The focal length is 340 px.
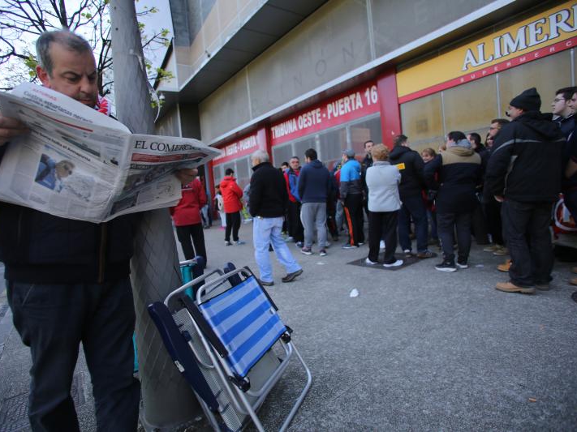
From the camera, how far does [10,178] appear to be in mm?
1216

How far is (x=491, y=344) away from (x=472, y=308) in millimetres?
761

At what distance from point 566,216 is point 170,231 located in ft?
16.6

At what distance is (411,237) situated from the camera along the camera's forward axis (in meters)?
7.39

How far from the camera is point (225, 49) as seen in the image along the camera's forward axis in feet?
40.7

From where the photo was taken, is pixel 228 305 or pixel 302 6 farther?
pixel 302 6

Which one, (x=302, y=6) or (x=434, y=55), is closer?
(x=434, y=55)

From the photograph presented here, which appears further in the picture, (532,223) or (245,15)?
(245,15)

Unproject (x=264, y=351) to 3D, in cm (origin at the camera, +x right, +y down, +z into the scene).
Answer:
(-15, 81, 204)

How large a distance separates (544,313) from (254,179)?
3.62 metres

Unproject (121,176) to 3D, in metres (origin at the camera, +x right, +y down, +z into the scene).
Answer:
(-0.64, -0.15, 1.28)

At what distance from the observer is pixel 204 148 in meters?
1.65

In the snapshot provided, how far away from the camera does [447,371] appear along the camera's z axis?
2444 millimetres

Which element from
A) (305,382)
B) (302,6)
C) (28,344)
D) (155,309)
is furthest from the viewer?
(302,6)

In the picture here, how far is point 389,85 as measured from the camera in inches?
344

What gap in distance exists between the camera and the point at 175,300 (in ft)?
6.58

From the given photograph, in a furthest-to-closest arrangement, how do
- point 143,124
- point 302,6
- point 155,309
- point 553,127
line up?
1. point 302,6
2. point 553,127
3. point 143,124
4. point 155,309

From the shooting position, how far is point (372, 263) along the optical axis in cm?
558

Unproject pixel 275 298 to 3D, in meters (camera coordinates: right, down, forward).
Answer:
(-0.17, 1.06, 4.39)

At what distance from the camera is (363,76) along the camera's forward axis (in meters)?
9.11

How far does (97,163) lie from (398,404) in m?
2.16

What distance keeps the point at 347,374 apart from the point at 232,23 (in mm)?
12707

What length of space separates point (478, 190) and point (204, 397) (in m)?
5.70
